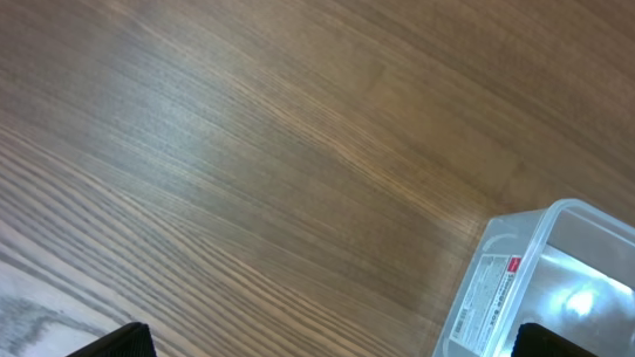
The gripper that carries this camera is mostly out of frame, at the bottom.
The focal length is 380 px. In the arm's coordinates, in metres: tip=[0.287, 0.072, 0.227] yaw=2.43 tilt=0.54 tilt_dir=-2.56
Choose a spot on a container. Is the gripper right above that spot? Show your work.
Container: at (568, 272)
Spot straight below the gripper: (290, 262)
Gap right in the image ≈ 0.277 m
Gap up in the image ≈ -0.012 m
Image right, in the arm's axes = (cos(yaw), sin(yaw)) = (cos(2.43), sin(2.43)) = (-0.757, 0.653)
Image up, in the arm's axes = (-sin(yaw), cos(yaw)) = (-0.653, -0.757)
Move = gap right × image right + gap up × image up = 0.277 × (-0.757, 0.653) + (-0.012) × (-0.653, -0.757) = (-0.202, 0.190) m
New position = tip + move = (0.287, 0.072) + (-0.202, 0.190) = (0.085, 0.262) m
Length of the move = √((-0.202)² + 0.190²) = 0.277 m
Lined up (within 0.02 m)? 0.277 ≥ 0.02, so no
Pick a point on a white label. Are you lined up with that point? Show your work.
White label: at (493, 275)
Spot straight below the gripper: (290, 262)
Gap right in the image ≈ 0.159 m
Gap up in the image ≈ -0.007 m
Image right, in the arm's axes = (cos(yaw), sin(yaw)) = (cos(2.43), sin(2.43)) = (-0.757, 0.653)
Image up, in the arm's axes = (-sin(yaw), cos(yaw)) = (-0.653, -0.757)
Move = gap right × image right + gap up × image up = 0.159 × (-0.757, 0.653) + (-0.007) × (-0.653, -0.757) = (-0.116, 0.109) m
New position = tip + move = (0.287, 0.072) + (-0.116, 0.109) = (0.171, 0.181) m
Length of the move = √((-0.116)² + 0.109²) = 0.159 m
Lined up (within 0.02 m)? 0.159 ≥ 0.02, so no
